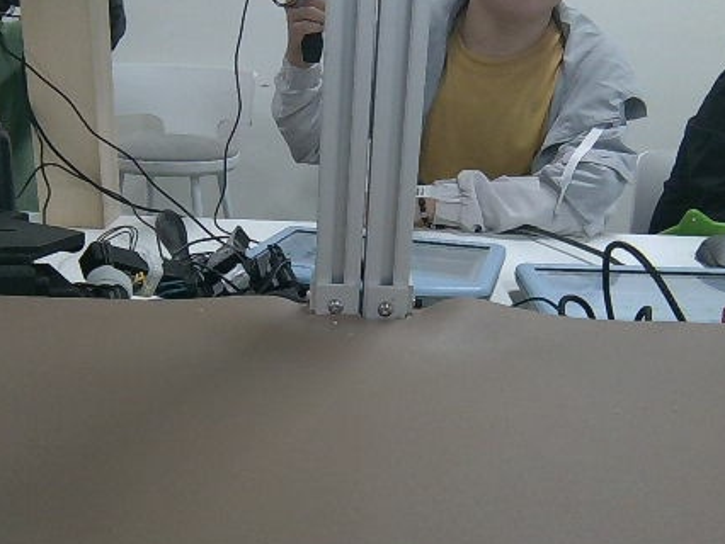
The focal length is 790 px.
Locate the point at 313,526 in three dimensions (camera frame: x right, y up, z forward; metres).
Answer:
(-0.019, -0.102, 0.311)

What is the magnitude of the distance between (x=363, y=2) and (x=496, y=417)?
10.18 inches

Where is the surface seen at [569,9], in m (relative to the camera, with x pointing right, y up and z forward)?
(0.348, 0.442, 1.380)

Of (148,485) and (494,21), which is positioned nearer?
(148,485)

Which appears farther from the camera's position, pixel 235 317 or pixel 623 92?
pixel 623 92

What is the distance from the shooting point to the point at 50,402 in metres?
0.401

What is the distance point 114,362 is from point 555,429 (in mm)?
248

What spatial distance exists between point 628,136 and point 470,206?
287 millimetres

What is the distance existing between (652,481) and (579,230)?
896mm

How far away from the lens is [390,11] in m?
0.489

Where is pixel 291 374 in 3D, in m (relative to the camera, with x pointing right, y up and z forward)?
(-0.040, -0.059, 0.448)

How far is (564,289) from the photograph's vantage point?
2.883 feet

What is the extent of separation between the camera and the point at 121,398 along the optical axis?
1.336 ft

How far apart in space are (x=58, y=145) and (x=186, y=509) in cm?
93.0

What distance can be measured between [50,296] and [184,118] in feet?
6.066

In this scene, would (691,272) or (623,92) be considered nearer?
(691,272)

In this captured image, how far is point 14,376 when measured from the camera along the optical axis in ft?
1.400

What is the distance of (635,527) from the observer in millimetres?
322

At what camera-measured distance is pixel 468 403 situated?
1.392ft

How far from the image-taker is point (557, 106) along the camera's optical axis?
1336mm

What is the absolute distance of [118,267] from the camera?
712 millimetres

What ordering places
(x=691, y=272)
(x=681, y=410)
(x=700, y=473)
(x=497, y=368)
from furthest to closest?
1. (x=691, y=272)
2. (x=497, y=368)
3. (x=681, y=410)
4. (x=700, y=473)

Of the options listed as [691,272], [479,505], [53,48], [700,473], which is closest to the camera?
[479,505]
